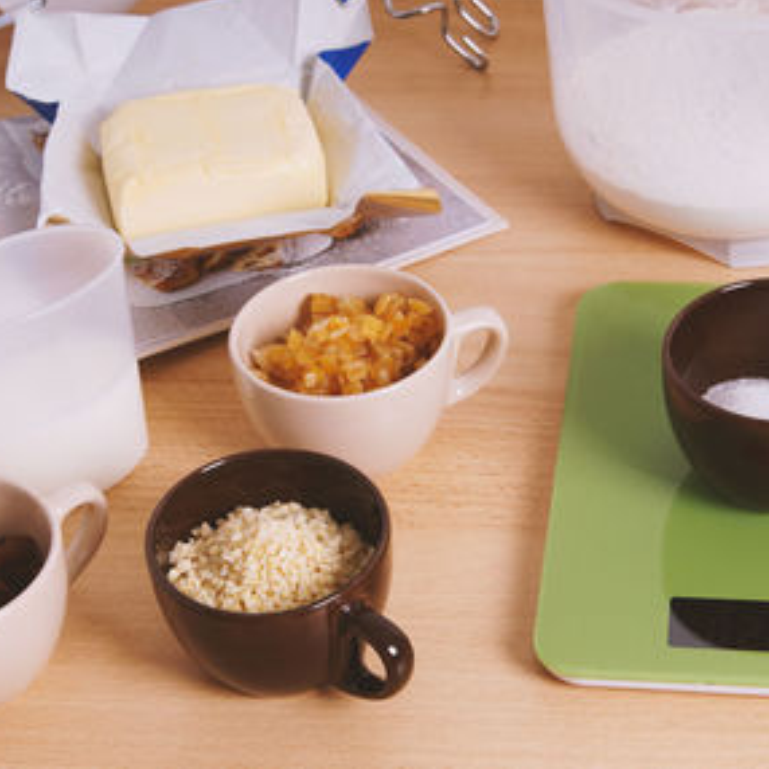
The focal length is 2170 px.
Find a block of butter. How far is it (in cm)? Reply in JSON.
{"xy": [211, 157], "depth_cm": 95.4}
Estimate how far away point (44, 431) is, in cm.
81.8
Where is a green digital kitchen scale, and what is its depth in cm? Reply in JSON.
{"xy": [724, 557], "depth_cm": 80.1}
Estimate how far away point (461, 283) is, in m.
0.97
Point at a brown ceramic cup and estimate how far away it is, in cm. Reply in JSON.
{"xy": [302, 627], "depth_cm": 72.8}
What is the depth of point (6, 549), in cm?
76.5
